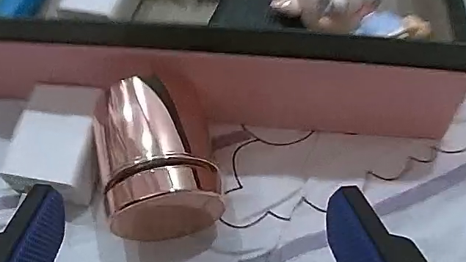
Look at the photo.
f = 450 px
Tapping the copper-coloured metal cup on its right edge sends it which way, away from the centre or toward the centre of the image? away from the centre
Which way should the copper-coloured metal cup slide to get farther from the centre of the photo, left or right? left
